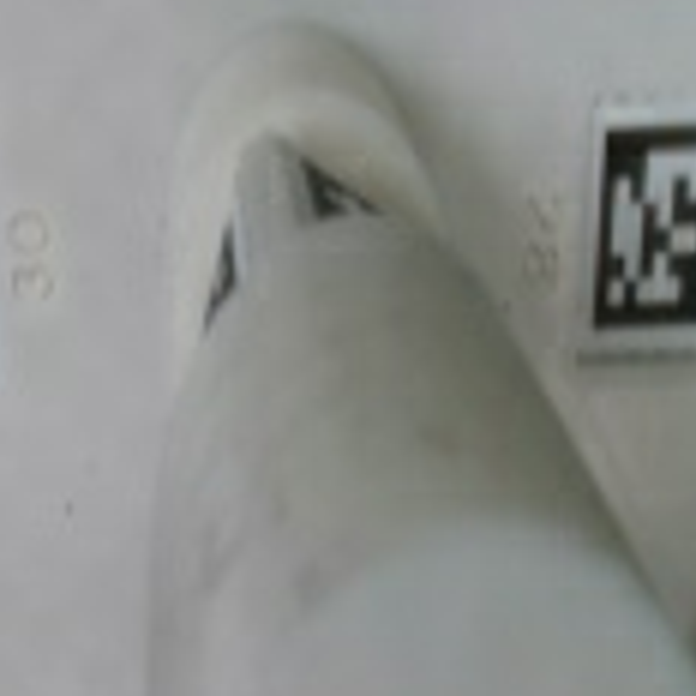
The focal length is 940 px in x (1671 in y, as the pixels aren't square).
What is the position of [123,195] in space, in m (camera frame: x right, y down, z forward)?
(-0.037, -0.014, 0.151)

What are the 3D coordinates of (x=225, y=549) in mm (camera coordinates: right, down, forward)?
(-9, 9, 72)

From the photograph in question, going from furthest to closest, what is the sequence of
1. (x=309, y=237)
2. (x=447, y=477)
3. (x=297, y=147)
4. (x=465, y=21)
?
(x=465, y=21) > (x=297, y=147) > (x=309, y=237) > (x=447, y=477)

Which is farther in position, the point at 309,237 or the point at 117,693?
the point at 117,693

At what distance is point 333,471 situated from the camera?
0.069m

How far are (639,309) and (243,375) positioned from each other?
0.103 m

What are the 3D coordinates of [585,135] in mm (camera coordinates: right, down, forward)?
(39, -20, 160)

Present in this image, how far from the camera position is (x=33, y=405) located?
15.6cm

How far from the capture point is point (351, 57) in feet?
0.495

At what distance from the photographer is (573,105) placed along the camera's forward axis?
159mm

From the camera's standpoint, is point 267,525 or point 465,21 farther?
point 465,21

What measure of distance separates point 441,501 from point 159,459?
0.342ft

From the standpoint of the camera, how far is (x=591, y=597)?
6.3 centimetres

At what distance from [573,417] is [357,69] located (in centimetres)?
5.3

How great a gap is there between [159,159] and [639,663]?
10.4 centimetres

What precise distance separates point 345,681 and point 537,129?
0.107 m

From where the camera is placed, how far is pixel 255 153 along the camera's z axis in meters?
0.121

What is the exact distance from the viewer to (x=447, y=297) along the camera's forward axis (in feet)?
0.291

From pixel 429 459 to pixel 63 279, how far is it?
100mm

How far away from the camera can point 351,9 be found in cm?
15.0

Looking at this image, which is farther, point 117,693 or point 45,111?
point 117,693

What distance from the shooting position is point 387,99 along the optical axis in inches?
5.95

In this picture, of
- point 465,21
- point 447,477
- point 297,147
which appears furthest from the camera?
point 465,21
